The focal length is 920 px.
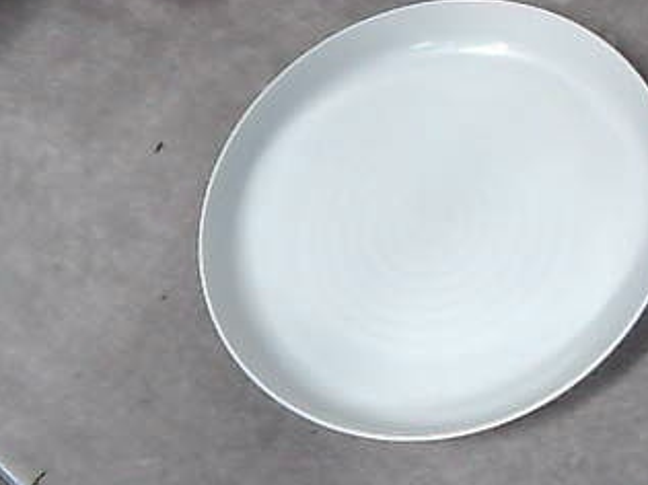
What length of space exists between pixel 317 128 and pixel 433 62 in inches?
2.19

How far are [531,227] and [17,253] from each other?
23.7 centimetres

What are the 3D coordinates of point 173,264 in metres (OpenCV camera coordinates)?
(-0.065, 0.009, 0.403)

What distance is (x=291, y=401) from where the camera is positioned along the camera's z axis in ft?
1.116

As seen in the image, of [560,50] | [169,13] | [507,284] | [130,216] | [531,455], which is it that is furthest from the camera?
[169,13]

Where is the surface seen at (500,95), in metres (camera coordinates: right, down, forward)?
(0.071, -0.059, 0.378)

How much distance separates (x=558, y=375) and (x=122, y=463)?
17.7 cm

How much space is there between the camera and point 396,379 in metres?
0.344

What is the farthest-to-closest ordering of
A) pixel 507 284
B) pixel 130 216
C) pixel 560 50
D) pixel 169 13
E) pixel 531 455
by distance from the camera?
pixel 169 13, pixel 130 216, pixel 560 50, pixel 507 284, pixel 531 455

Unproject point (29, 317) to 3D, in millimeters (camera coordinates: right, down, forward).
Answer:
(-132, 34, 417)

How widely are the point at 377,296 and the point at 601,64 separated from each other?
0.122 metres

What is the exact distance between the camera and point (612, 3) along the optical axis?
0.384m

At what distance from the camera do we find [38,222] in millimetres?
439

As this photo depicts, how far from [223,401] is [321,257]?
0.231ft

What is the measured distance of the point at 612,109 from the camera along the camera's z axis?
1.164 feet

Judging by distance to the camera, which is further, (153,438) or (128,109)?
(128,109)

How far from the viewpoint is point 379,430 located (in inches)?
12.85

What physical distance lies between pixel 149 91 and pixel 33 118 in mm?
64

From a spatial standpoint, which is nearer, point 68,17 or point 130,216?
point 130,216

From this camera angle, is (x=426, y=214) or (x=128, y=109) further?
(x=128, y=109)

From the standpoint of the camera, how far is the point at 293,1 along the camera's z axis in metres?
0.442

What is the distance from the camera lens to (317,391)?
1.142 ft

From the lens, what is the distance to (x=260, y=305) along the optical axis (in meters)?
0.373
